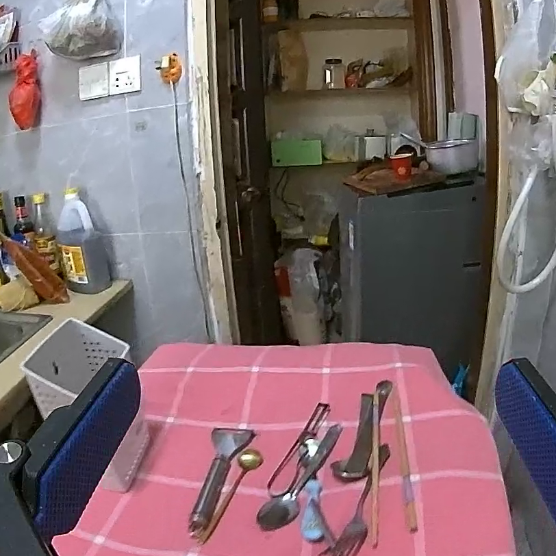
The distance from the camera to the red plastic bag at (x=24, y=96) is 81.3 centimetres.
